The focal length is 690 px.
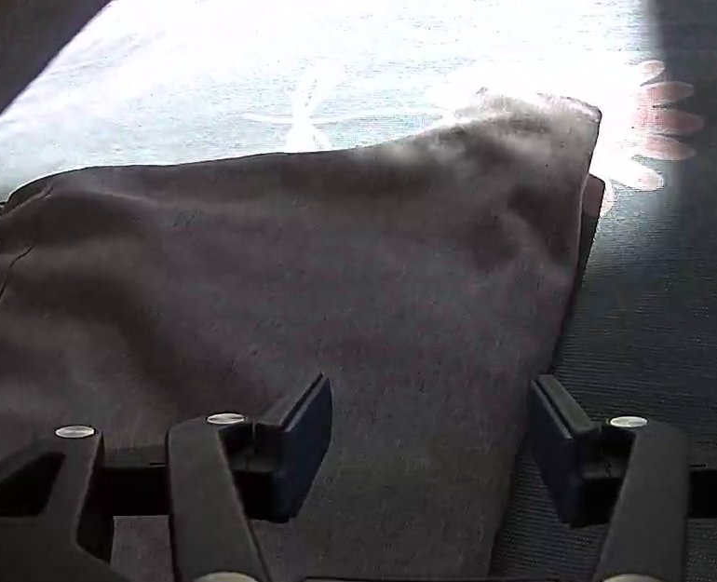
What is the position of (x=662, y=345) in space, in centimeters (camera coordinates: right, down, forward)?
(9.9, 1.9, 21.2)

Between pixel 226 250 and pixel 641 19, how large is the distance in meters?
0.27

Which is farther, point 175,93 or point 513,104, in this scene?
point 175,93

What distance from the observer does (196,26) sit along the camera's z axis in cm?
56.6

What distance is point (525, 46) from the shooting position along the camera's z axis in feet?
1.22

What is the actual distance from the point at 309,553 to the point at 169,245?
0.483 feet

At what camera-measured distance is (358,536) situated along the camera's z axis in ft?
0.62

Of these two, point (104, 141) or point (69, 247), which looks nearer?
point (69, 247)

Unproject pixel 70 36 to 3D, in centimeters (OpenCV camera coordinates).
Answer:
(-33.2, -27.7, 70.0)

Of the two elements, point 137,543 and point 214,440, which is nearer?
point 214,440

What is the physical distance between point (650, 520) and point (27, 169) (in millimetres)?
520

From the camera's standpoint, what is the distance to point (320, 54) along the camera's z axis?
17.36 inches

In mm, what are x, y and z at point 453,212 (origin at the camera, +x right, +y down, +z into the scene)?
(36, -30, 262)

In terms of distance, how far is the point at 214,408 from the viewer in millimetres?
230

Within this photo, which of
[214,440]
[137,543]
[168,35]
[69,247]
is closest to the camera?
[214,440]

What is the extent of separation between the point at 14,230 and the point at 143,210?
0.10 meters

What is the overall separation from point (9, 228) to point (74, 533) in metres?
0.33

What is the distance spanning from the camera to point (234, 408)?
0.23 m

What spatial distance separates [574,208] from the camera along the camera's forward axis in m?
0.25

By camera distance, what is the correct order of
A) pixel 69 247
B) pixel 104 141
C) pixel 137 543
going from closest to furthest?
pixel 137 543
pixel 69 247
pixel 104 141

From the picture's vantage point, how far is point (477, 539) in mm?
181

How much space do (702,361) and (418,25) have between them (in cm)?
30.7

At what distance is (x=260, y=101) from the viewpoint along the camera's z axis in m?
0.42
